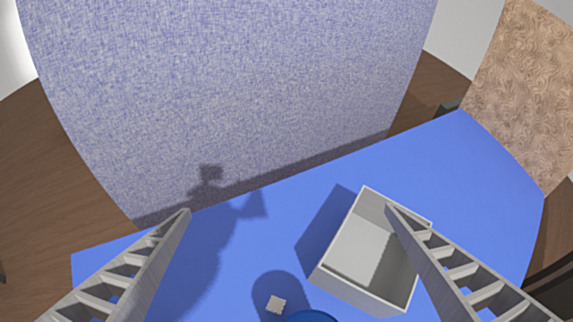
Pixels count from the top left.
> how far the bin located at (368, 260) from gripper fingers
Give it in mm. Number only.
315
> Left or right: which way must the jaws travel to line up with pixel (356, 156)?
right
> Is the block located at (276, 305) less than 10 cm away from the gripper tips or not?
No.
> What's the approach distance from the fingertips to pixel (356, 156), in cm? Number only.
39.7
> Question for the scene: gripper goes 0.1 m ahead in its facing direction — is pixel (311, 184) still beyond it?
Yes.
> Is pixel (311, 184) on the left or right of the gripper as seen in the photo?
right
